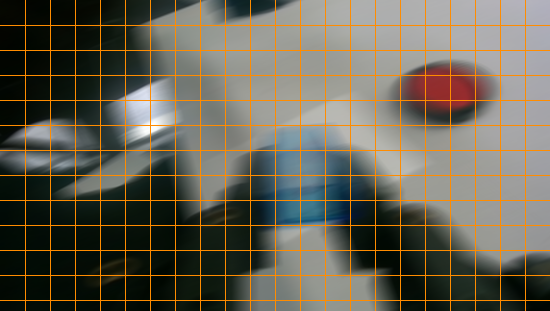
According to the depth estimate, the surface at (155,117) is 135 cm from the camera.
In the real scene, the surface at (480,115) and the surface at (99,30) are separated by 42 cm, point to point.
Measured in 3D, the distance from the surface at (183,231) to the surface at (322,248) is 11 cm.
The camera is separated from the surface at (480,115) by 23 cm.
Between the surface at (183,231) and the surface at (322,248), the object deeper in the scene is the surface at (183,231).
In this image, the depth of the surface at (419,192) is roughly 20 cm.
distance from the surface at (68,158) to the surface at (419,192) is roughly 149 cm
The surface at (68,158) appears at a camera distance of 127 cm.
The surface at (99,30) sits 34 cm from the camera.
